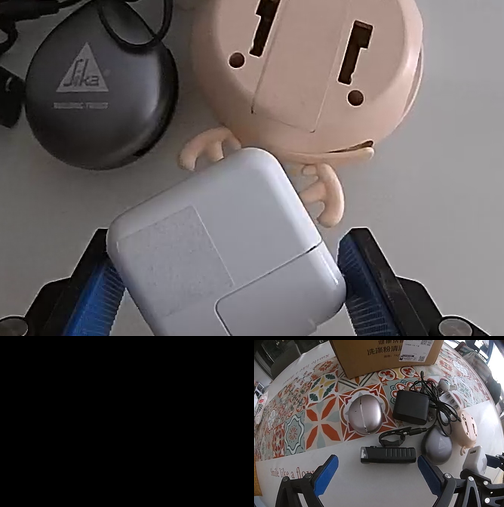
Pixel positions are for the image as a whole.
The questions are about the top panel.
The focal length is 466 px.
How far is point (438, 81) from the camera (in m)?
0.148
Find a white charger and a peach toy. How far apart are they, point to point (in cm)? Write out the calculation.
White charger: pixel (225, 271), depth ~ 9.2 cm
Peach toy: pixel (305, 42), depth ~ 12.2 cm
Difference across the image ~ 5.6 cm
Depth difference = 12.2 - 9.2 = 3.0 cm
Distance = sqrt(difference across the image**2 + depth difference**2) = sqrt(5.6**2 + 3.0**2) = 6.4 cm
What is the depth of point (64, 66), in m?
0.143
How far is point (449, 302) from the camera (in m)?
0.138
